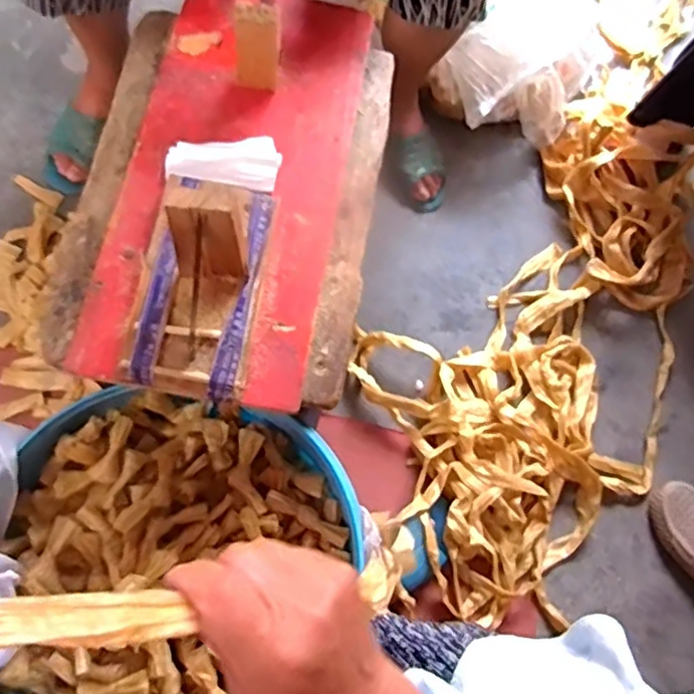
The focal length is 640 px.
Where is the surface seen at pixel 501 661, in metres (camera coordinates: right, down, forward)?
(0.133, 0.271, 0.549)

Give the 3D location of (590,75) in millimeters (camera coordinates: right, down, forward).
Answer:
(422, -471, 1103)

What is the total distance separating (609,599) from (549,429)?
0.241 metres

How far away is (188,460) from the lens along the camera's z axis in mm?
557

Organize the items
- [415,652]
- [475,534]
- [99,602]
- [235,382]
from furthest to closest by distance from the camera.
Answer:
[475,534] > [415,652] > [235,382] > [99,602]

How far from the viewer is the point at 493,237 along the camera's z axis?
102.7cm

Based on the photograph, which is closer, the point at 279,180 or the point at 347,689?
the point at 347,689

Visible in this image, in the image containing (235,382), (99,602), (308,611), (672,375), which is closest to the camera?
(99,602)

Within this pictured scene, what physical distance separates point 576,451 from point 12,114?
99.0cm

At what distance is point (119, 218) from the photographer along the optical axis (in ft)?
1.607

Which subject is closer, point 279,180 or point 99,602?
point 99,602

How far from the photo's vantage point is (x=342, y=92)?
21.59 inches

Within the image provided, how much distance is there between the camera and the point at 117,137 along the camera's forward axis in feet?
1.714

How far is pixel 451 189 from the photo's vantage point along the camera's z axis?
3.416 ft

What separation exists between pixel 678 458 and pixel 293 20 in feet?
2.632

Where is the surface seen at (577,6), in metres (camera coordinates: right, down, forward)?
(0.350, -0.515, 0.961)

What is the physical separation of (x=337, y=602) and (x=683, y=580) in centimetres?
76.8

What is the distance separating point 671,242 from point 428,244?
0.387 meters

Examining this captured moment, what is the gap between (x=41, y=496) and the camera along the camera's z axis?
0.522 meters

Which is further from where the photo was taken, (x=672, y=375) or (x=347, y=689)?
(x=672, y=375)

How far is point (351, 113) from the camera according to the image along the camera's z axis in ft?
1.785

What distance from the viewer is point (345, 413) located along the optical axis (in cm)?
91.9

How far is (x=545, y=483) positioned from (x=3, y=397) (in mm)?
757
